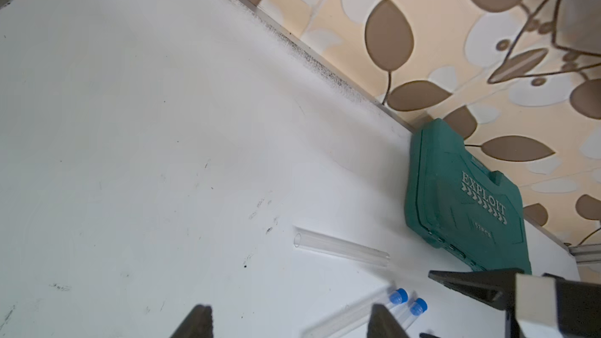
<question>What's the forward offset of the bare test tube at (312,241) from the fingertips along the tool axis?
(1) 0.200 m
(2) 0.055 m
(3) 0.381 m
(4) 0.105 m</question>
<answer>1</answer>
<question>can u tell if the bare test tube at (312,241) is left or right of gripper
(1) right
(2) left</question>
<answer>1</answer>
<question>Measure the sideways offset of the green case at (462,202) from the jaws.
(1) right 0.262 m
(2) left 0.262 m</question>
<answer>1</answer>
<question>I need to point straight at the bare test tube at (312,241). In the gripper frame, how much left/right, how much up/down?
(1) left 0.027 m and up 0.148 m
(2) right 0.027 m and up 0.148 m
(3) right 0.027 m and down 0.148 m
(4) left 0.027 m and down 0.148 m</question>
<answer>3</answer>
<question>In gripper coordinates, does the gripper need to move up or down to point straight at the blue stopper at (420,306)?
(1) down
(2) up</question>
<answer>1</answer>
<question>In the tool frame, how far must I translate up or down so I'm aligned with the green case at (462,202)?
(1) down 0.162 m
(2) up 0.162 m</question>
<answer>1</answer>
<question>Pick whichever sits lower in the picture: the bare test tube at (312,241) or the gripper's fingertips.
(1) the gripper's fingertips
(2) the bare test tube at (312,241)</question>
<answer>1</answer>
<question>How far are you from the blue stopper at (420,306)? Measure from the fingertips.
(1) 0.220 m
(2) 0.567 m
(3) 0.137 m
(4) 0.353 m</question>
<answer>4</answer>
